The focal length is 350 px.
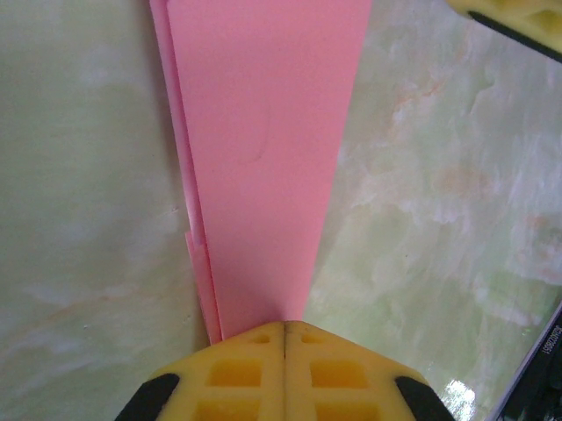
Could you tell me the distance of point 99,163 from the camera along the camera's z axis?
0.199 ft

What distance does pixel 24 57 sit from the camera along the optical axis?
52 millimetres

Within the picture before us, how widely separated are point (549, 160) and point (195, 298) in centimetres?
26.4

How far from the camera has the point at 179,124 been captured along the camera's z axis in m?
0.07

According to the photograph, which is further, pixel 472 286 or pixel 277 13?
pixel 472 286

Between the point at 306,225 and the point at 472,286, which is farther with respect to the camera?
the point at 472,286

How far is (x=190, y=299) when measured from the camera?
0.250 ft

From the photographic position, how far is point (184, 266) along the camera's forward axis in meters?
0.07

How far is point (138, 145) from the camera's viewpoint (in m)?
0.06

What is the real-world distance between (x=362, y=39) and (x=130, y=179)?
0.07 metres

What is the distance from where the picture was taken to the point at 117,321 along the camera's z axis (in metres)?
0.07

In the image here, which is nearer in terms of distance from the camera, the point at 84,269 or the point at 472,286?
the point at 84,269

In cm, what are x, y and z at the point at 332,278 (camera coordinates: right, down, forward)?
(1.6, 2.1, 10.6)

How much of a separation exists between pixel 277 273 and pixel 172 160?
38 millimetres

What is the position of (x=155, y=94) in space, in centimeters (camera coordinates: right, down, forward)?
(-2.4, -2.2, 6.5)

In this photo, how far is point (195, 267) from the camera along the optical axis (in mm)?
76
